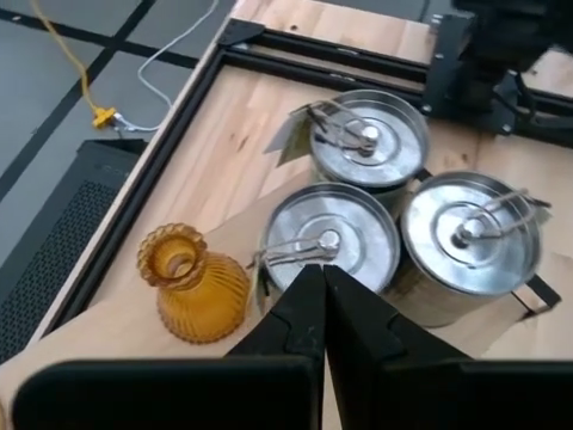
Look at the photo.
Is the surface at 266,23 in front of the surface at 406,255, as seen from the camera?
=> no
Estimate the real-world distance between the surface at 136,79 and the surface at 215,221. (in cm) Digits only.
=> 148.5
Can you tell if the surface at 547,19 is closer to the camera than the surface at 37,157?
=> yes
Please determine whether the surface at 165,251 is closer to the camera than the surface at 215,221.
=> yes
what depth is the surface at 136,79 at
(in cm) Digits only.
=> 170.6
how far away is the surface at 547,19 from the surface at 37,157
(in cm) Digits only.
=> 172.9
